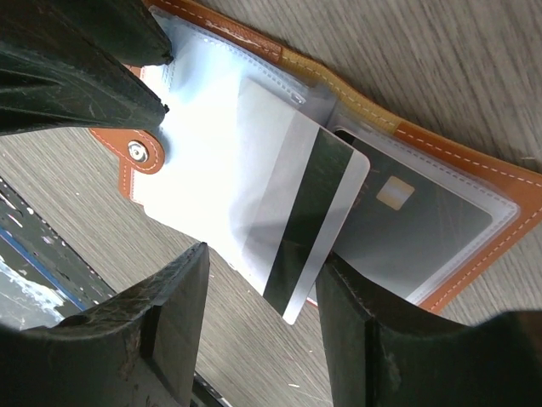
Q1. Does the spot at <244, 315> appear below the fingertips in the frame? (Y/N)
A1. Y

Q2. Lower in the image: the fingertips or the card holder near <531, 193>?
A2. the fingertips

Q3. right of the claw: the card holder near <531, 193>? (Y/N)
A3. Y

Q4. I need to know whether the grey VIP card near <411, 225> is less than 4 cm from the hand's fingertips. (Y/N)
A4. N

